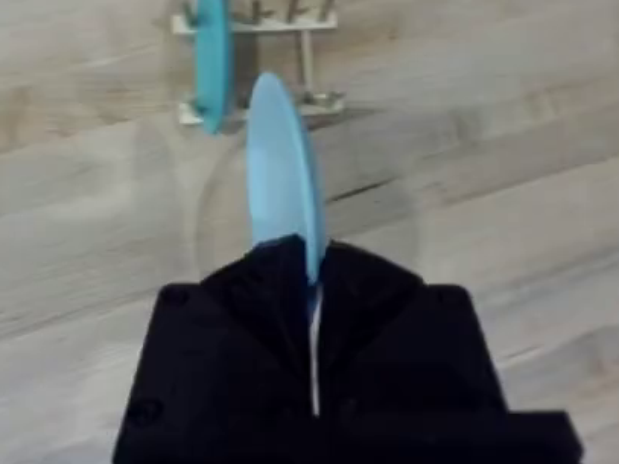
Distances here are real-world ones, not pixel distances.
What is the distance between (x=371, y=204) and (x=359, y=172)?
28mm

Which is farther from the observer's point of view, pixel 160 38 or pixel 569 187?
pixel 569 187

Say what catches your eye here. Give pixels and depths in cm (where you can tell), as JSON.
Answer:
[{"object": "dish rack", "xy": [269, 58], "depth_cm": 44.1}, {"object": "light blue plate", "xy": [277, 174]}]

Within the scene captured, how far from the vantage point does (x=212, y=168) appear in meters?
0.438

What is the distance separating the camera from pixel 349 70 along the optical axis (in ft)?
1.473

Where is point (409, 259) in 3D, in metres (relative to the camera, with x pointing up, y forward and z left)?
(-0.022, 0.462, -0.083)

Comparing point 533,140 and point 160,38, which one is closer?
point 160,38

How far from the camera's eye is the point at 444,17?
45.7cm

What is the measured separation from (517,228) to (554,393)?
14.5cm

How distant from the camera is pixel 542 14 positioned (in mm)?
468

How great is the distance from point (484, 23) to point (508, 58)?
3.6cm

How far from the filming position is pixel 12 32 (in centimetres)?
41.5

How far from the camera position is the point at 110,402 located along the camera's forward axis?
0.436 meters

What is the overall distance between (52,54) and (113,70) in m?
0.046

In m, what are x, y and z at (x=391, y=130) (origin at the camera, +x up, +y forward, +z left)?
(0.084, 0.455, -0.067)

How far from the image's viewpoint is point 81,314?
0.430 m

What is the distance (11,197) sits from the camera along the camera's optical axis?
0.420m

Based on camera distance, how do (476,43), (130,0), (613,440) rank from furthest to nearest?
1. (613,440)
2. (476,43)
3. (130,0)
